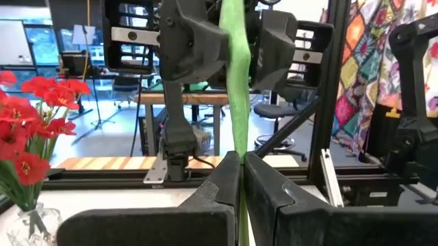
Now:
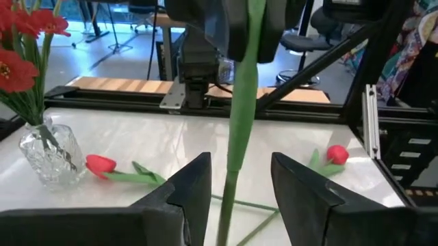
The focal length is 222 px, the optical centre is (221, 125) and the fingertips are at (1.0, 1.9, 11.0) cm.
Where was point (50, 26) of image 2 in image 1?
[62, 129]
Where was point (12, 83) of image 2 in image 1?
[29, 177]
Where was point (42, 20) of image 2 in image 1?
[56, 126]
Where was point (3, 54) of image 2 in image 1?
[28, 156]
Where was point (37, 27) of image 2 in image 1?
[52, 131]
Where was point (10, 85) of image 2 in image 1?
[27, 179]
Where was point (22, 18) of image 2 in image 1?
[43, 126]
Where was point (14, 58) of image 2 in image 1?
[35, 158]
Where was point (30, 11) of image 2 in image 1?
[49, 121]
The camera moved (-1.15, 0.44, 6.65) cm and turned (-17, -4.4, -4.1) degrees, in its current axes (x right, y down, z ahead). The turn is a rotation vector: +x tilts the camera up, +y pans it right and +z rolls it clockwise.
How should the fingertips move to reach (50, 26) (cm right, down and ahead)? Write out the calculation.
In image 1: (62, 129)
Lens distortion: small
Without the rotation = (62, 129) rotated by (17, 4.4, 4.1) degrees = (82, 52)
Shift in x = 82 - 50 = 32 px
Pixels from centre = 82 - 221 = -139 px
Depth = (focal length * move right - pixels from centre * move ahead) / shift = (222 * (-1.15) - (-139) * 6.65) / 32 = (-255.3 - (-924.35)) / 32 = 669.05 / 32 = 20.9 cm
Right of the camera ≈ -16.3 cm
Down from the camera ≈ -9.4 cm
Offset = (right, down, depth) - fingertips = (-16.3, -9.4, 20.9) - (1.0, 1.9, 11.0) = (-17.3, -11.3, 9.9) cm
Between the fingers? no
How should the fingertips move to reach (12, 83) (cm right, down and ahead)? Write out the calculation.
In image 1: (29, 177)
Lens distortion: small
Without the rotation = (29, 177) rotated by (17, 4.4, 4.1) degrees = (59, 97)
Shift in x = 59 - 12 = 47 px
Pixels from centre = 59 - 221 = -162 px
Depth = (focal length * move right - pixels from centre * move ahead) / shift = (222 * (-1.15) - (-162) * 6.65) / 47 = (-255.3 - (-1077.3)) / 47 = 822 / 47 = 17.5 cm
Right of the camera = (x - centre x) * depth / focal length = (12 - 221) * 17.5 / 222 = -16.5 cm
Down from the camera = (y - centre y) * depth / focal length = (83 - 125) * 17.5 / 222 = -3.3 cm
Offset = (right, down, depth) - fingertips = (-16.5, -3.3, 17.5) - (1.0, 1.9, 11.0) = (-17.5, -5.2, 6.5) cm
Between the fingers? no
